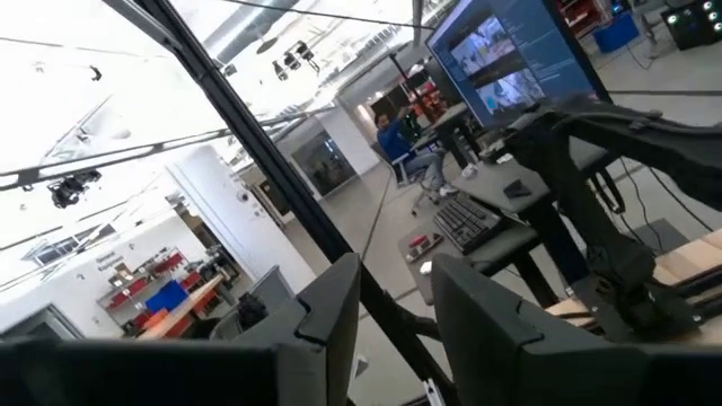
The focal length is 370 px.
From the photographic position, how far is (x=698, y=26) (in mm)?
3610

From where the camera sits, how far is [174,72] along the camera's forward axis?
3792mm

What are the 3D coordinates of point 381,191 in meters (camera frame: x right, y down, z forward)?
(0.319, -0.203, 5.567)

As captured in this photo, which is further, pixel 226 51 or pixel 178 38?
pixel 226 51

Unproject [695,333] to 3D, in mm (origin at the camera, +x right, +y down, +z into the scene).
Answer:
(510, 196, 554)

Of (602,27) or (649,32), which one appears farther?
(602,27)

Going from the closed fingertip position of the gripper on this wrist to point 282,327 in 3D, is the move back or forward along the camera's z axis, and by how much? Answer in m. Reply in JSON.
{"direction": "back", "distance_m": 0.046}

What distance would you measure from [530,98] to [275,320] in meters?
1.10

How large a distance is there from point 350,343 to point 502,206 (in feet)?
3.44

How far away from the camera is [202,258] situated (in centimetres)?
494.9

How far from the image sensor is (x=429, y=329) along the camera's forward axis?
651 millimetres

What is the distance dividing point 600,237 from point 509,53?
605 millimetres

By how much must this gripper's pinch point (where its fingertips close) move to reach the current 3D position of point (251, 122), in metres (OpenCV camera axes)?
(-0.186, -0.150, 0.474)

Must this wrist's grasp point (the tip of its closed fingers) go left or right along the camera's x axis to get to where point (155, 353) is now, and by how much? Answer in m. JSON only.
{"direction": "left", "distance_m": 0.030}

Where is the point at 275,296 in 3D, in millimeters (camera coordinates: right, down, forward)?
(-395, 425, 1700)

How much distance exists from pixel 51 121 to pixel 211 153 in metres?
1.57

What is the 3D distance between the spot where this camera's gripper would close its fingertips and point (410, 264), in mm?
1203

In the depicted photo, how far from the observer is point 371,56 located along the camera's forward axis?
5.13 meters

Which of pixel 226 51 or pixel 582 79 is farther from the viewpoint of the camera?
pixel 226 51

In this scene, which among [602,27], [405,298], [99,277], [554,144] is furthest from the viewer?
[602,27]

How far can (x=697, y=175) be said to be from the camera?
0.35 metres

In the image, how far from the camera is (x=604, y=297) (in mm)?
599

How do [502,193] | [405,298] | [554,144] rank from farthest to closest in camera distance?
[405,298] > [502,193] > [554,144]

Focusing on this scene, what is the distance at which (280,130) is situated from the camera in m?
5.35

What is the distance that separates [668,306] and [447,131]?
3135 millimetres

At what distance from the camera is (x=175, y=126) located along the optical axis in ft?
12.94

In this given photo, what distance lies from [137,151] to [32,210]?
6.233 ft
